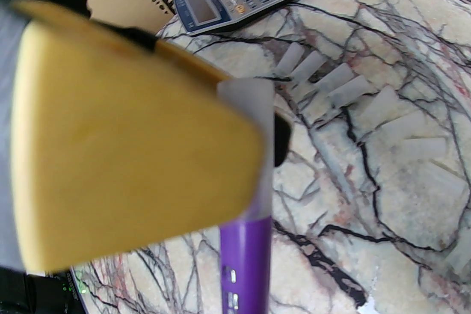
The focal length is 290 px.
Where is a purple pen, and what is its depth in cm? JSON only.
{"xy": [246, 239], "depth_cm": 7.2}
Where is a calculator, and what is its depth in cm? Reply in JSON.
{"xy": [223, 6], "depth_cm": 31.4}
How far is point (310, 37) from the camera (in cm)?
26.8
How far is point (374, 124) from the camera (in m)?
0.211
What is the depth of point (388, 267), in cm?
17.7
